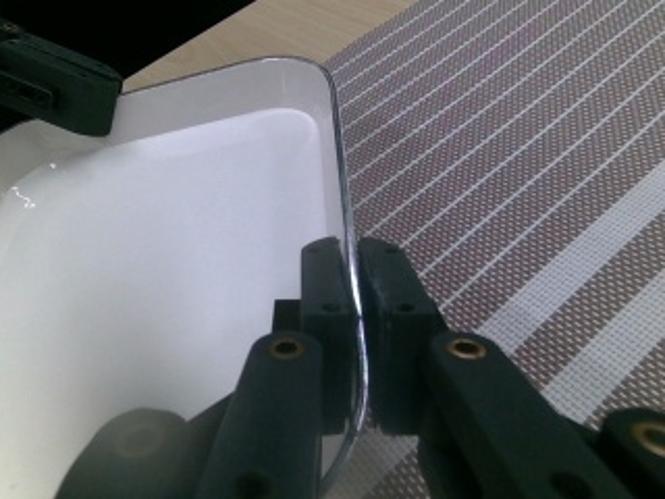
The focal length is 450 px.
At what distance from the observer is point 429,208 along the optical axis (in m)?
0.164

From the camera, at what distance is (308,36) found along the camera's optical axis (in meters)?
0.254

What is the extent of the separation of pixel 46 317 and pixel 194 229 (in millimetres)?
69

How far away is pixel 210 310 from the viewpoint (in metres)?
0.157

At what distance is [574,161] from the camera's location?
0.164 meters

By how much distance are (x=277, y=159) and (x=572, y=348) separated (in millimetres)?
121

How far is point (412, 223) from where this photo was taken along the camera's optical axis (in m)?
0.162

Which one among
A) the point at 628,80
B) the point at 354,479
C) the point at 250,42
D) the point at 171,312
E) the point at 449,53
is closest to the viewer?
the point at 354,479

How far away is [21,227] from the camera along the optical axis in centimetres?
20.0

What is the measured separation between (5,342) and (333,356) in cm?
16.2

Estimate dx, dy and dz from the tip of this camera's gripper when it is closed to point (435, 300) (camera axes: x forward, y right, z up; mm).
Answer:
(30, 29, -10)

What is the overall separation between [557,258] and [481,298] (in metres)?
0.027

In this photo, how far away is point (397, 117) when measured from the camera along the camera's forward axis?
0.197 meters

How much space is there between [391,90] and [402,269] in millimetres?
141

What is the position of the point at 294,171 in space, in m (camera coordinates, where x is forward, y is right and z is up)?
(0.177, -0.015, 0.031)

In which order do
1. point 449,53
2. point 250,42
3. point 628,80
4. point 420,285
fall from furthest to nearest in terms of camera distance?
point 250,42 > point 449,53 > point 628,80 > point 420,285

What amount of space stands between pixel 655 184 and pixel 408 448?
11.7 cm

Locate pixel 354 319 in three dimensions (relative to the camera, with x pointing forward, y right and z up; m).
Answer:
(0.080, 0.004, -0.012)

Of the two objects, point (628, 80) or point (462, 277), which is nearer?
point (462, 277)

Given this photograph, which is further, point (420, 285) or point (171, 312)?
point (171, 312)

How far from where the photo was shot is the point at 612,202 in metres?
0.151

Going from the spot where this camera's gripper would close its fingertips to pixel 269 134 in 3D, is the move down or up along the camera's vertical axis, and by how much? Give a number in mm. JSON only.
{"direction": "up", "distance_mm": 54}

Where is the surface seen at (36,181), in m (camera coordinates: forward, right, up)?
(0.208, -0.142, 0.032)

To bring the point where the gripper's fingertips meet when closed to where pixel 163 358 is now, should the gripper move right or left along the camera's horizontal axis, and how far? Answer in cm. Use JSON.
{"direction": "left", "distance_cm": 6.0}

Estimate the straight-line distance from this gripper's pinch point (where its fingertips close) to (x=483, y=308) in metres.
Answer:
0.050

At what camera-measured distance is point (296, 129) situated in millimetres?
184
